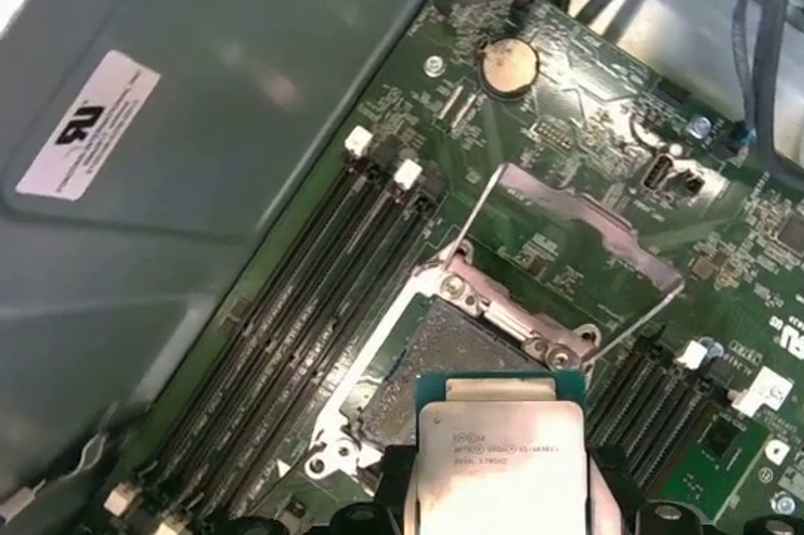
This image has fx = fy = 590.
Straight-line distance, the socket near [439, 354] to the round silver coin battery near [510, 67]: 10.7 centimeters.
To grasp the round silver coin battery, the gripper must open about 2.1 centimeters.
Between the round silver coin battery and the chip, the greater distance from the camera belongs to the round silver coin battery.
Measured from the camera, the cover is 21.6 centimeters away.
Judging by eye, the socket is 21.2 centimeters from the camera.
